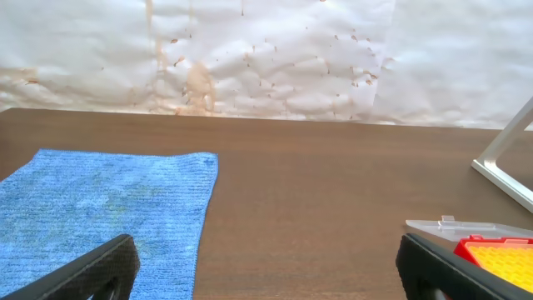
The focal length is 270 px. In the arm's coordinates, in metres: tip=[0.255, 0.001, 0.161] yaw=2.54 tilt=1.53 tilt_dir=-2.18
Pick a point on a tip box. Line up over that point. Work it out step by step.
Tip box: pixel (500, 255)
Where the gripper would land: below the image
Error right in the image ~ 0.216 m
Error up in the image ~ 0.111 m
Image right, in the arm's axes = (cos(yaw), sin(yaw)) = (cos(2.54), sin(2.54)) = (-0.824, 0.566)
Image up, in the arm's axes = (-sin(yaw), cos(yaw)) = (-0.566, -0.824)
Move = error right * image right + error up * image up = 0.216 * (-0.824, 0.566) + 0.111 * (-0.566, -0.824) = (-0.241, 0.031) m
Target = tip + move = (0.255, 0.001) + (-0.241, 0.031) = (0.014, 0.032) m
Length of the move = sqrt((-0.241)**2 + 0.031**2) = 0.243 m
Lined up before the move (within 0.02 m)? 0.243 >= 0.02, so no
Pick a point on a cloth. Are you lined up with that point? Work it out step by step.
Cloth: pixel (100, 217)
Where the gripper would land: below the image
Error right in the image ~ -0.197 m
Error up in the image ~ 0.168 m
Image right, in the arm's axes = (cos(yaw), sin(yaw)) = (cos(2.54), sin(2.54)) = (-0.824, 0.566)
Image up, in the arm's axes = (-sin(yaw), cos(yaw)) = (-0.566, -0.824)
Move = error right * image right + error up * image up = -0.197 * (-0.824, 0.566) + 0.168 * (-0.566, -0.824) = (0.067, -0.250) m
Target = tip + move = (0.255, 0.001) + (0.067, -0.250) = (0.322, -0.249) m
Length of the move = sqrt(0.067**2 + (-0.250)**2) = 0.259 m
Lined up (within 0.02 m)? 0.259 >= 0.02, so no
